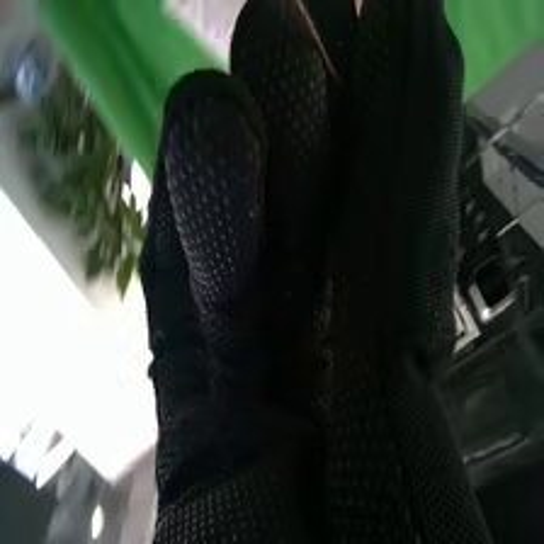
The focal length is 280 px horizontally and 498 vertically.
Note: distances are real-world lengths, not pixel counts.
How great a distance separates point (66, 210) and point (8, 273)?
476 millimetres

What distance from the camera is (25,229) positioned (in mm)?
2154

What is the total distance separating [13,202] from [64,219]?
1.031ft

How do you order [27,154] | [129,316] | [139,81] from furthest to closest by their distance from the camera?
[129,316] > [27,154] > [139,81]

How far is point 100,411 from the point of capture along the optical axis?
2.795m

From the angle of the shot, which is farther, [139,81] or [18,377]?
[18,377]

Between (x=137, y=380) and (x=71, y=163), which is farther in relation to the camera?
(x=137, y=380)

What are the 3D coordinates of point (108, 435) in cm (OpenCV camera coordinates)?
(-178.3, 99.8, 290.9)

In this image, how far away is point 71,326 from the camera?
2472 mm

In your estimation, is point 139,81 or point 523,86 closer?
point 139,81

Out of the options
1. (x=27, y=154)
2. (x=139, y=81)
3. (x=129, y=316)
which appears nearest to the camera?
(x=139, y=81)

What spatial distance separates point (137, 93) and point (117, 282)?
180.3 centimetres

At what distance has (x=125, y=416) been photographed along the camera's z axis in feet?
9.702

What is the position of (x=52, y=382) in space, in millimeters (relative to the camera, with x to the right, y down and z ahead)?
(-2033, 578, 2481)

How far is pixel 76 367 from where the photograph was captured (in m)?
2.568

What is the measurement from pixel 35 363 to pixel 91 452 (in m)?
0.816

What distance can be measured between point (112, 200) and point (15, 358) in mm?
1070

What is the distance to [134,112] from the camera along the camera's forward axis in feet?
3.794

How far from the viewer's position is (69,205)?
2.297 m

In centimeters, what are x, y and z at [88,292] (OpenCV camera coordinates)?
(-172.0, 11.7, 251.5)

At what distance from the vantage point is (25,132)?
6.687 feet

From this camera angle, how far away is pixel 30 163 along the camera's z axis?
2.112 metres

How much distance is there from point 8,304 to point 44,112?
3.028 feet
